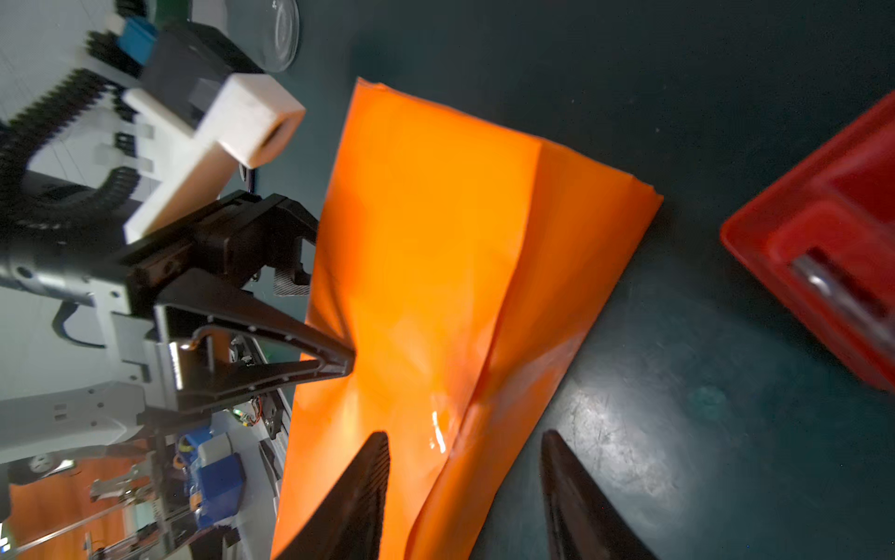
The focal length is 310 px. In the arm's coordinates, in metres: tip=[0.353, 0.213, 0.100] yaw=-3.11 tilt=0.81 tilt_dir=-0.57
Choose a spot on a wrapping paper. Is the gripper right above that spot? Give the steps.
Wrapping paper: at (435, 219)
Where the gripper would land: (491, 428)
Gap right in the image ≈ -0.015 m
Gap up in the image ≈ 0.069 m
Image right, in the arm's axes = (cos(yaw), sin(yaw)) = (cos(-3.11), sin(-3.11)) = (-1.000, -0.032)
Image up, in the arm's axes = (-sin(yaw), cos(yaw)) = (0.032, -1.000)
Move = gap right × image right + gap up × image up = -0.015 × (-1.000, -0.032) + 0.069 × (0.032, -1.000) = (0.017, -0.069) m
Target = tip + move = (0.353, 0.213) + (0.017, -0.069) = (0.370, 0.144) m
Length of the move = √(0.017² + (-0.069)²) = 0.071 m
Lined up (within 0.02 m)? 0.071 ≥ 0.02, so no
